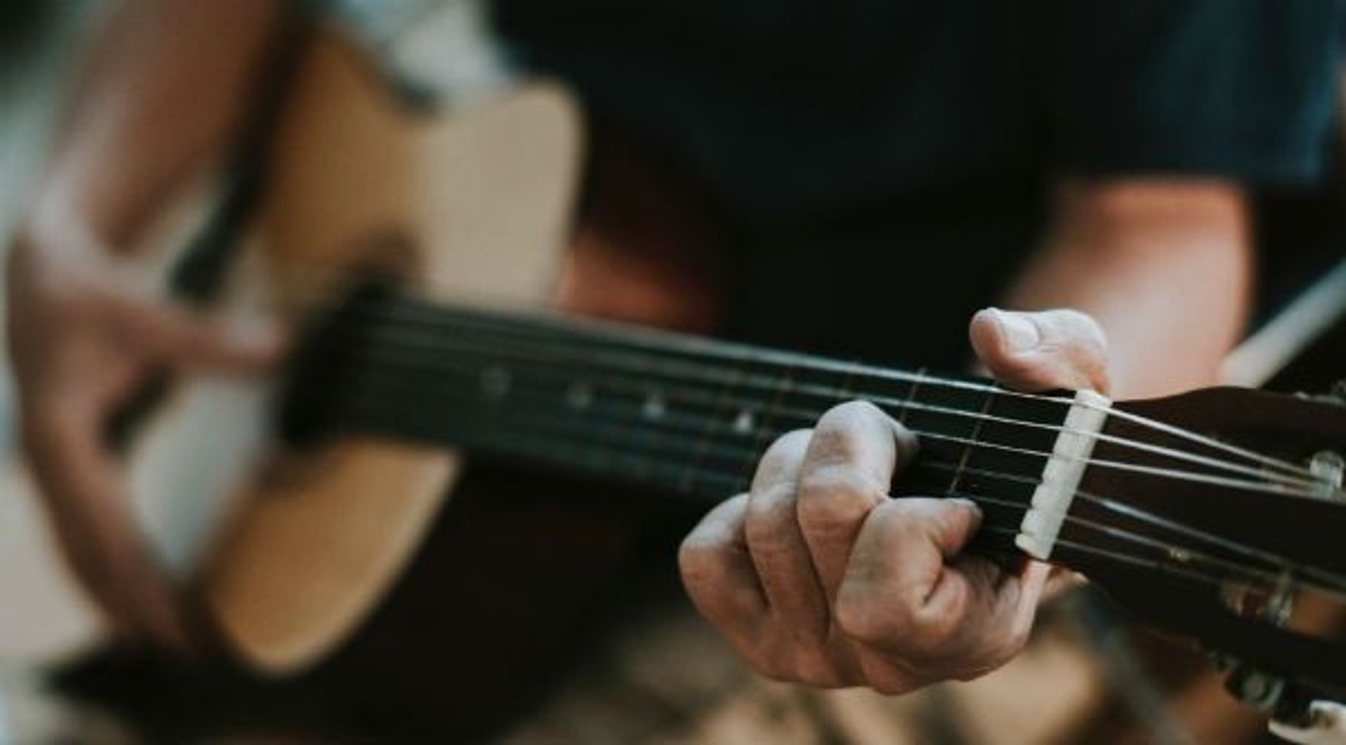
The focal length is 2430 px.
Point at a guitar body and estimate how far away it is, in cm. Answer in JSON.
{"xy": [290, 270], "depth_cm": 133.0}
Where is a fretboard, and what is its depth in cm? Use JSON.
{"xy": [649, 405], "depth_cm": 101.9}
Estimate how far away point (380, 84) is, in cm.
132.7
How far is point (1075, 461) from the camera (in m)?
0.817
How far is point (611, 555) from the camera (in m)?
1.154
